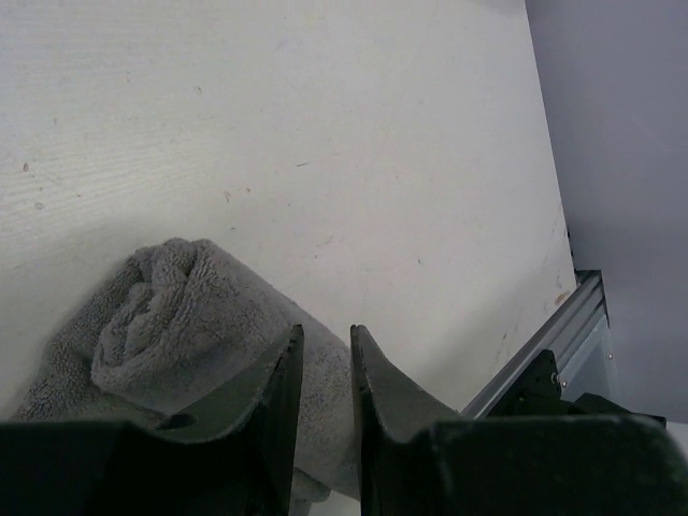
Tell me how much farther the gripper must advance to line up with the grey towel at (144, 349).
approximately 1.2 centimeters
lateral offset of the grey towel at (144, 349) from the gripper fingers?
left 8.2 centimeters
